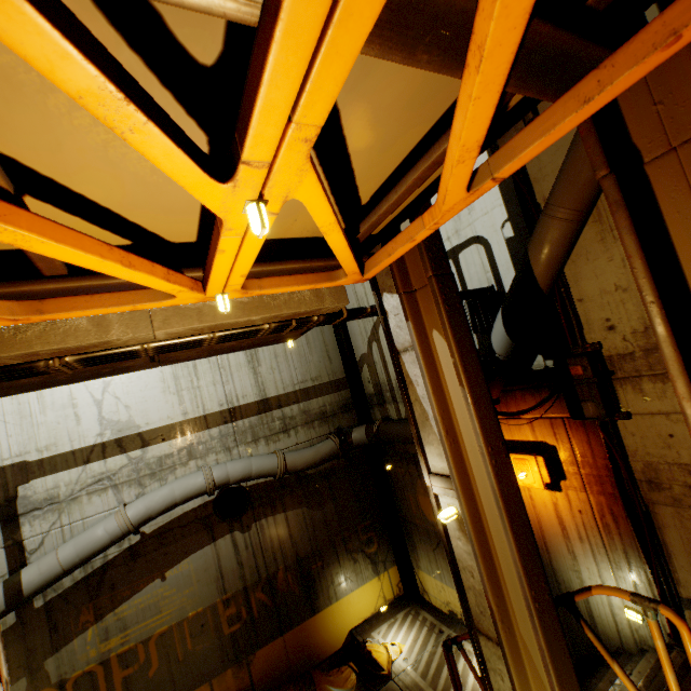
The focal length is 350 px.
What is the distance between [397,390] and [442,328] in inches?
216

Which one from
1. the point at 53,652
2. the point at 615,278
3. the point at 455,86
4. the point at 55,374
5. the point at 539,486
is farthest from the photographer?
the point at 53,652

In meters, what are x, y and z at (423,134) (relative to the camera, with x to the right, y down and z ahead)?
(0.41, -1.10, 1.81)

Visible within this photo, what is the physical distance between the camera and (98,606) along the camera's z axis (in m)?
6.80

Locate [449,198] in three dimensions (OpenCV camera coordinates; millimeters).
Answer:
(541, -765, 1794)

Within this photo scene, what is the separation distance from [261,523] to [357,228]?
8.21 metres

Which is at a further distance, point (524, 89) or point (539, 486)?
point (539, 486)

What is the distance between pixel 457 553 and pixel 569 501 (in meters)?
2.69

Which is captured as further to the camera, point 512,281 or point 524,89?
point 512,281

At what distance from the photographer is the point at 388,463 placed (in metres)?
9.51

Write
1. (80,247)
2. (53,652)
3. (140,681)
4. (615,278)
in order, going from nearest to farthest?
(80,247)
(615,278)
(53,652)
(140,681)

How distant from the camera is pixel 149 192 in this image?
66.4 inches

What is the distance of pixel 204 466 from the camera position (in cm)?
714

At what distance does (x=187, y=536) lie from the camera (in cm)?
768

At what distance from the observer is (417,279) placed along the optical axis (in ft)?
10.8

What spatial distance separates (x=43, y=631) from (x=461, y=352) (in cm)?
909

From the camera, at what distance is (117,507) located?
7.23m

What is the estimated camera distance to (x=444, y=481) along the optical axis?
3539 mm

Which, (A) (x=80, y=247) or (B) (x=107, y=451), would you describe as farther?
(B) (x=107, y=451)

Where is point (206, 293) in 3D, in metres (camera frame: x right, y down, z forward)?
(-0.89, -0.34, 2.22)

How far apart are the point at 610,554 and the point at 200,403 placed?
8.16 metres

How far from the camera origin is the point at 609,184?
173 centimetres

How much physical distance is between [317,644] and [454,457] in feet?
27.4
